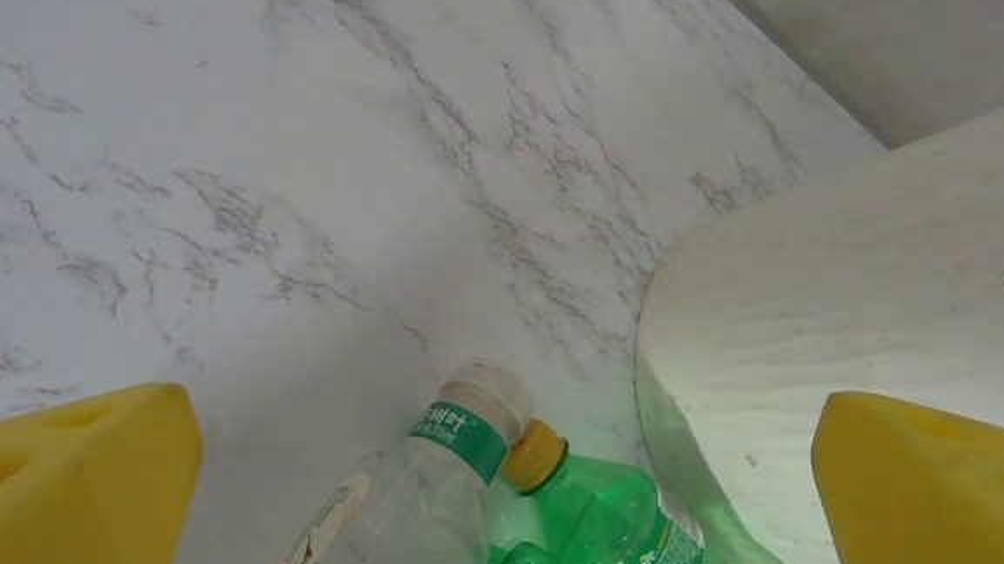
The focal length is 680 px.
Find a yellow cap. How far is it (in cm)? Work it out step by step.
Position in the image: (538, 453)
Endpoints: (514, 486), (552, 430)
Apparent size = sqrt((552 - 514)**2 + (486 - 430)**2) = 68 px
Physical size ~ 3.0 cm
Depth = focal length * physical size / apparent size = 680 * 3.0 / 68 = 30.0 cm
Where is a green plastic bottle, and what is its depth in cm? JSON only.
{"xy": [630, 552], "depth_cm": 28.9}
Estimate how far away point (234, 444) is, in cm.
26.4
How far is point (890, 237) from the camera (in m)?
0.274
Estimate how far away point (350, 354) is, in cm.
29.9
